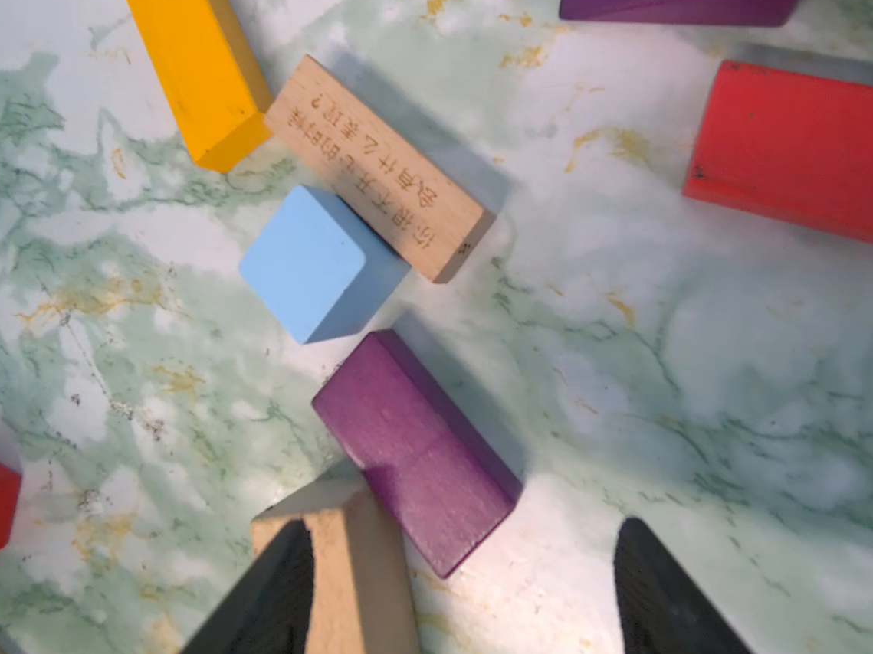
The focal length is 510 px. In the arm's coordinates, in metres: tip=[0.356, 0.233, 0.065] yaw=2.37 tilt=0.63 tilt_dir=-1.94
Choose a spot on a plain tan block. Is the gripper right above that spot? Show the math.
Plain tan block: at (362, 569)
Going straight down, the gripper lands at: (497, 476)
Offset right in the picture ~ -0.034 m
Offset up in the picture ~ -0.022 m
Picture right, in the arm's axes = (cos(yaw), sin(yaw)) = (cos(2.37), sin(2.37)) = (-0.717, 0.697)
Picture up, in the arm's axes = (-sin(yaw), cos(yaw)) = (-0.697, -0.717)
Move = offset right * picture right + offset up * picture up = -0.034 * (-0.717, 0.697) + (-0.022) * (-0.697, -0.717) = (0.040, -0.008) m
Target = tip + move = (0.356, 0.233) + (0.040, -0.008) = (0.396, 0.225) m
Distance to move = sqrt(0.040**2 + (-0.008)**2) = 0.041 m
Lined up (within 0.02 m)? 0.041 >= 0.02, so no
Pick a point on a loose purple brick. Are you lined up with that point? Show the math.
Loose purple brick: at (417, 452)
Going straight down, the gripper lands at: (497, 476)
Offset right in the picture ~ -0.022 m
Offset up in the picture ~ 0.005 m
Picture right, in the arm's axes = (cos(yaw), sin(yaw)) = (cos(2.37), sin(2.37)) = (-0.717, 0.697)
Picture up, in the arm's axes = (-sin(yaw), cos(yaw)) = (-0.697, -0.717)
Move = offset right * picture right + offset up * picture up = -0.022 * (-0.717, 0.697) + 0.005 * (-0.697, -0.717) = (0.012, -0.019) m
Target = tip + move = (0.356, 0.233) + (0.012, -0.019) = (0.368, 0.214) m
Distance to move = sqrt(0.012**2 + (-0.019)**2) = 0.022 m
Lined up (within 0.02 m)? 0.022 >= 0.02, so no
